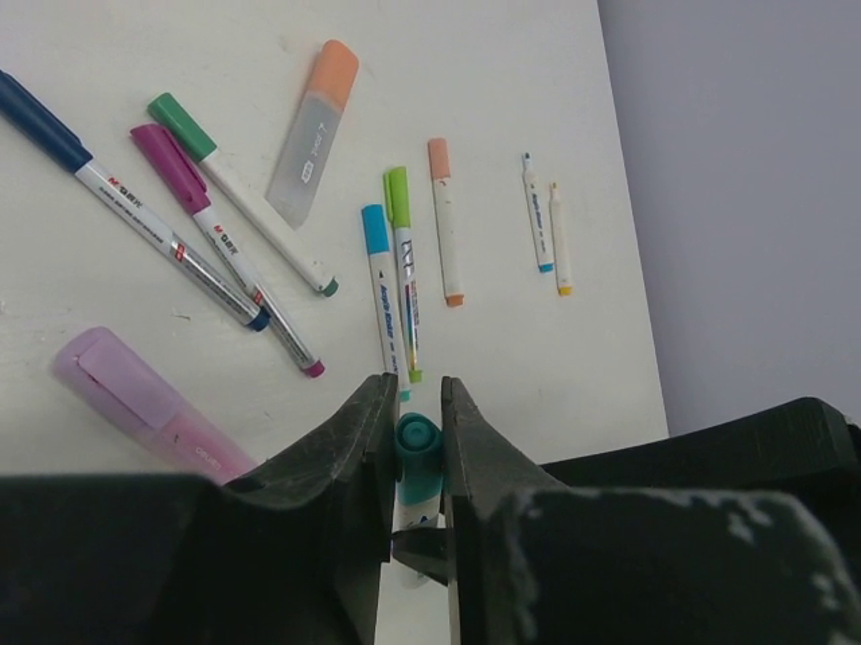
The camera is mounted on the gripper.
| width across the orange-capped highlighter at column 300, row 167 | 2.3 centimeters |
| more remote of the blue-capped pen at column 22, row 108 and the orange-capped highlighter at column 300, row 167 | the orange-capped highlighter |
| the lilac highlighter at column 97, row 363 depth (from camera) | 19.3 centimeters |
